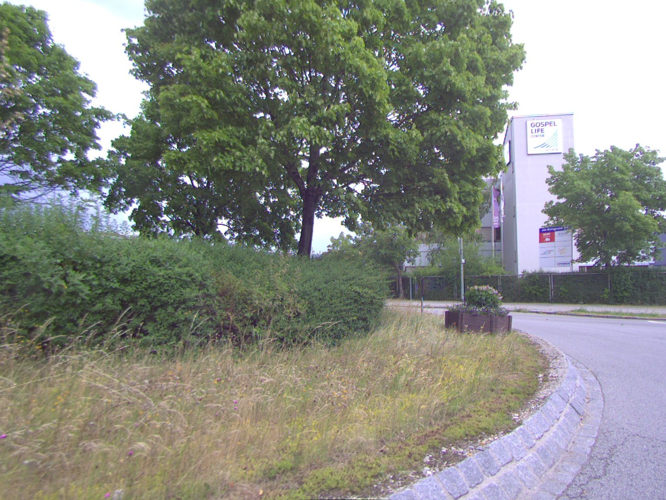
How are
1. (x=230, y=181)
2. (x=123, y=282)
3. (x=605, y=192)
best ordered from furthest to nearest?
(x=605, y=192) → (x=230, y=181) → (x=123, y=282)

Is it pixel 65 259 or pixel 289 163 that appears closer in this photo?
pixel 65 259

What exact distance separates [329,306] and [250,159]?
2.66 m

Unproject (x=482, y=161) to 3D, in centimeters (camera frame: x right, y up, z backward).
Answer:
(316, 178, -855)

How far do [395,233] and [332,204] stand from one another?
45.9ft

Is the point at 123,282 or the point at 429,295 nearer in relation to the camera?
the point at 123,282

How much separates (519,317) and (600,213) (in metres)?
11.8

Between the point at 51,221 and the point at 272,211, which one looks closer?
the point at 51,221

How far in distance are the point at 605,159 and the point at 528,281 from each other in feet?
25.4

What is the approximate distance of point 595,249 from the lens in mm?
22333

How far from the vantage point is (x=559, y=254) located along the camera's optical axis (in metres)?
24.2

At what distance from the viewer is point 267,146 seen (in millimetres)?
7018

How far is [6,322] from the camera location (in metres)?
4.38

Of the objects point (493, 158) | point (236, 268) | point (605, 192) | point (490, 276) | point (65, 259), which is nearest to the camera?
point (65, 259)

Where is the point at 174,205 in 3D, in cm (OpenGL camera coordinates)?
(-465, 126, -1228)

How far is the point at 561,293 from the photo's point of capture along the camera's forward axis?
23.5 meters

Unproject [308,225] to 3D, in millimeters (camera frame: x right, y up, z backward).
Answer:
(-591, 584, -10086)

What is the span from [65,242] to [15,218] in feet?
3.53

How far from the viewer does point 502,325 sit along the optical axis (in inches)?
338

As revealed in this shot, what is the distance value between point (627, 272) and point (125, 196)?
2441cm

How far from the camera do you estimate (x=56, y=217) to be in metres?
5.05

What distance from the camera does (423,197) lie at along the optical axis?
26.0 ft

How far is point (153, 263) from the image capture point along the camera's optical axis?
5194 millimetres
